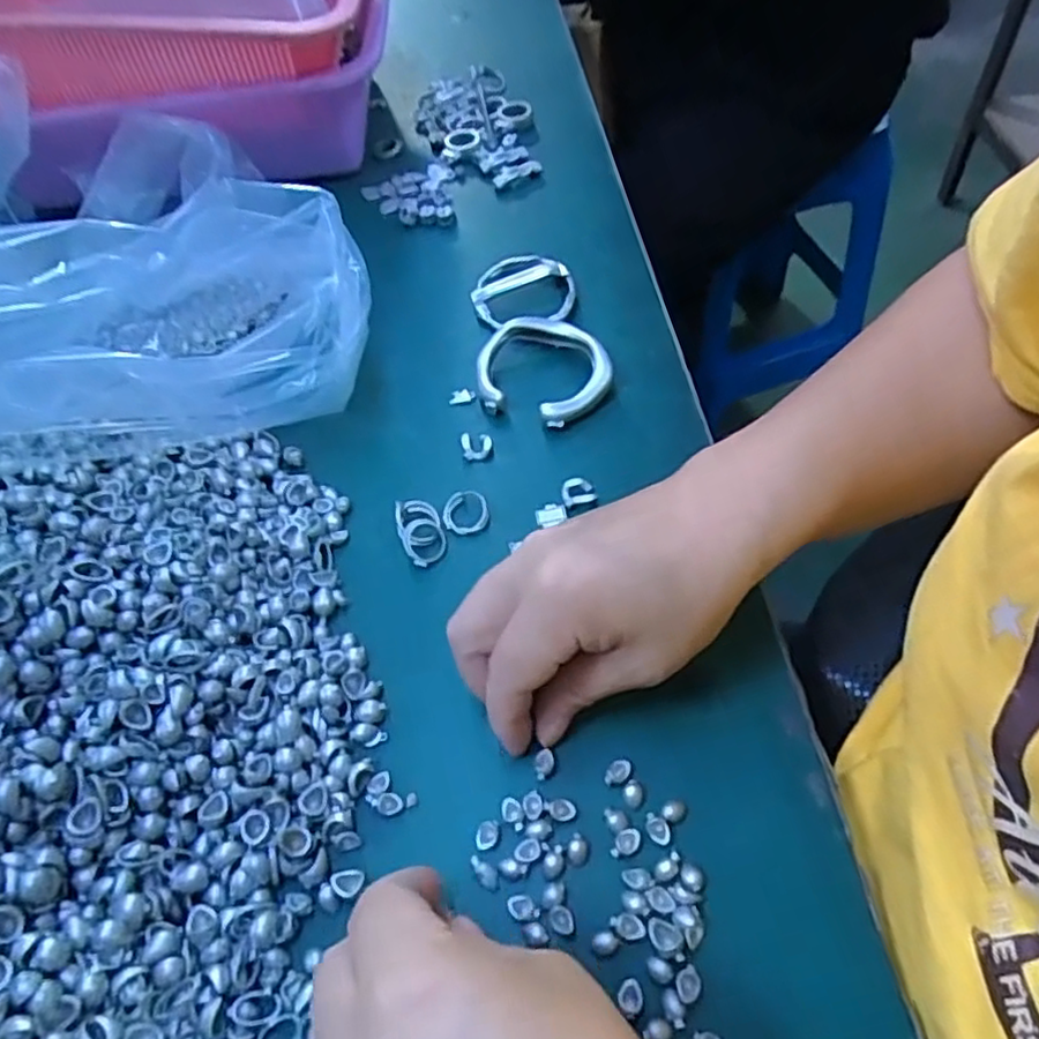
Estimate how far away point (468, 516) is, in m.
0.36
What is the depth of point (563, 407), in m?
0.39
